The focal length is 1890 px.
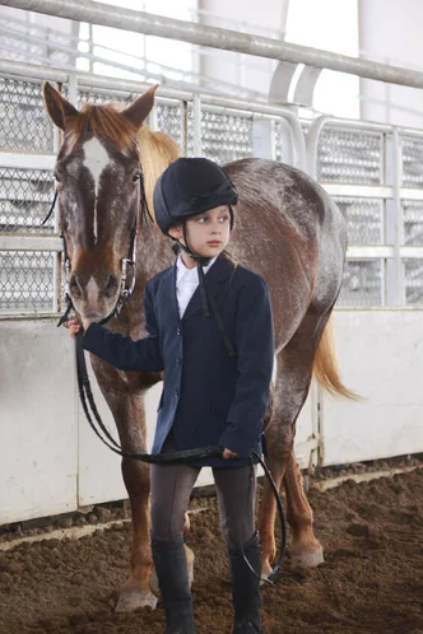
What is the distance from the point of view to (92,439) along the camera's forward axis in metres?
8.15

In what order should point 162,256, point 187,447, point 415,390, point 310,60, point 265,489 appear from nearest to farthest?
point 187,447, point 162,256, point 265,489, point 310,60, point 415,390

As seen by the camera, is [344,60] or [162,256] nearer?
[162,256]

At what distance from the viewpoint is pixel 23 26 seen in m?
24.5

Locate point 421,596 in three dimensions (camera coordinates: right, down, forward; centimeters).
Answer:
(71, 94, 636)

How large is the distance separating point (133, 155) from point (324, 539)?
2754 millimetres

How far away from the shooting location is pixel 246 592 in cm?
502

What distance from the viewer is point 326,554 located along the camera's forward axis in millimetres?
7603

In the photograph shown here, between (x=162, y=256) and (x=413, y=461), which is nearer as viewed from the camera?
(x=162, y=256)

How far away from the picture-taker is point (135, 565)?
6256mm

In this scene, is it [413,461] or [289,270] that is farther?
[413,461]

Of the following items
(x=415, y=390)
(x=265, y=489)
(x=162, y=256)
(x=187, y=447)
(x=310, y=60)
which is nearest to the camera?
(x=187, y=447)

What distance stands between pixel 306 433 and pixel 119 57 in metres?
16.6

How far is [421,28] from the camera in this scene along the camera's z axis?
31.9 m

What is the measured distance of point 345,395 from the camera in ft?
28.6

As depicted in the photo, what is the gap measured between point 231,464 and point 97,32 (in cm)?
2311

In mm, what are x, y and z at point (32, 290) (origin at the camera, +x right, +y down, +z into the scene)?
(-795, -116, 8379)

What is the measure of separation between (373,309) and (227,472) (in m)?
5.66

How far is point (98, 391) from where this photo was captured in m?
8.18

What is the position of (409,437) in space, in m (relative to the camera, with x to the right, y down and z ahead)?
(1.17, 0.71, 11.10)

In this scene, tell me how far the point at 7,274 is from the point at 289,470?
62.1 inches

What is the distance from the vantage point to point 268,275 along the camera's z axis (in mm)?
6966

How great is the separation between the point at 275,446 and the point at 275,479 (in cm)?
21
